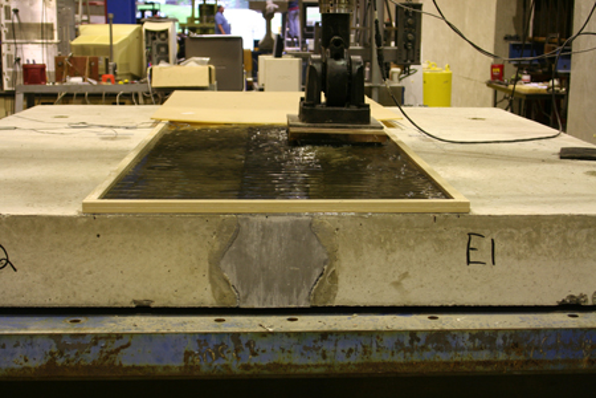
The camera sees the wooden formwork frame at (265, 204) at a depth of 2.52 metres.
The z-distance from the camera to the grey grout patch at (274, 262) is 2.52 metres.
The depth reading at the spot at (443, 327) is 2.50 metres.
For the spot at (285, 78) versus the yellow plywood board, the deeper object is the spot at (285, 78).
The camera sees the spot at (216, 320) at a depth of 2.53 metres.
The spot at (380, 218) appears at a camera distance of 2.51 metres.
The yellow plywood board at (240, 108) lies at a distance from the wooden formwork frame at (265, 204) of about 1.21 metres.
